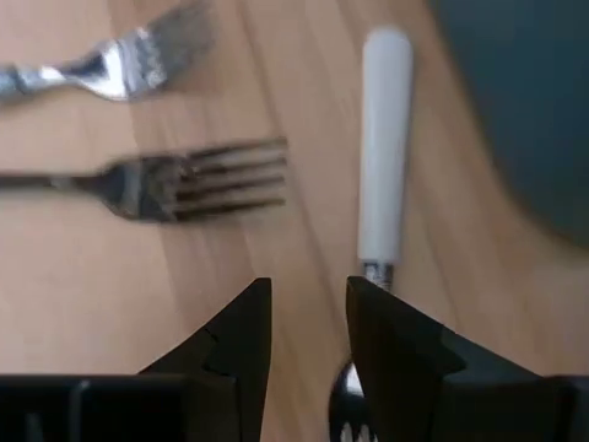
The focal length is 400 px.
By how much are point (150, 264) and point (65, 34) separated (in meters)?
0.098

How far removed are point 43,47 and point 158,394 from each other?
6.61 inches

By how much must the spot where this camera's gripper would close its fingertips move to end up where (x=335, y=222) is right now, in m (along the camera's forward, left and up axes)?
(0.033, -0.009, 0.018)

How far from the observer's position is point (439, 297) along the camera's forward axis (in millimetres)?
139

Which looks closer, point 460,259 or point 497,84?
point 497,84

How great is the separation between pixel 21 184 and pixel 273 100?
9.8cm

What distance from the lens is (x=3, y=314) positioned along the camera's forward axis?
13.3 cm

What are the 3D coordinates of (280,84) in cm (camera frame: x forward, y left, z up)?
(15.1, 0.5, 5.2)

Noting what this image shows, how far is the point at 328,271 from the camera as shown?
0.457 ft

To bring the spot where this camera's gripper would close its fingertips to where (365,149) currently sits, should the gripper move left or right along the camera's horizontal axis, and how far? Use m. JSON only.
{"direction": "right", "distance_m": 0.020}

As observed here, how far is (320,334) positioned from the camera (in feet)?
0.445

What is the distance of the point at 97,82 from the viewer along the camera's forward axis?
0.484ft

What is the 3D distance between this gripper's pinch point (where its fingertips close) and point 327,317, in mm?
31

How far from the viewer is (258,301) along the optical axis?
86mm

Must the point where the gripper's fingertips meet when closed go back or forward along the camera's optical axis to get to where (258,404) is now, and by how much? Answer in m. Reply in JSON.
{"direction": "back", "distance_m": 0.033}

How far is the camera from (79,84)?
148 millimetres

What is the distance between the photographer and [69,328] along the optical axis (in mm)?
133

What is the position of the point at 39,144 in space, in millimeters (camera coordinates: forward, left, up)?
(144, 95, 29)

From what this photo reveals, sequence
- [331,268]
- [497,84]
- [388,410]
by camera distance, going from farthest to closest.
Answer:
[331,268], [497,84], [388,410]

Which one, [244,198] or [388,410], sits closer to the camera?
[388,410]

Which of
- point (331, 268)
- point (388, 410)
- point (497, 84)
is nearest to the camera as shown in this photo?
point (388, 410)

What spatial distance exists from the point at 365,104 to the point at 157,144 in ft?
0.256

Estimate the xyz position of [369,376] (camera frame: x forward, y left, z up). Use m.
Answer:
(0.086, -0.016, -0.034)

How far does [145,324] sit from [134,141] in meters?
0.067

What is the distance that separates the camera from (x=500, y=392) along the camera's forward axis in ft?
0.151

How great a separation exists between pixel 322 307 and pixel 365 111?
0.073m

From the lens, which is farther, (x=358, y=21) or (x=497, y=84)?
(x=358, y=21)
